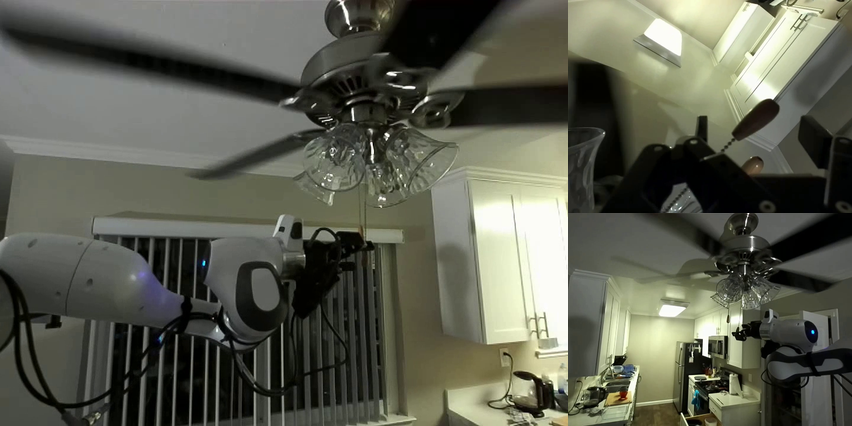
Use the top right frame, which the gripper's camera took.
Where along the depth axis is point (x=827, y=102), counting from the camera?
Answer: about 163.0 centimetres
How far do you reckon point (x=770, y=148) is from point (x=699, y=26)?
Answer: about 263.6 centimetres
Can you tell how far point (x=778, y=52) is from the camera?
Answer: about 201.4 centimetres
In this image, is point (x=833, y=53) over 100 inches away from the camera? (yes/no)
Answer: no
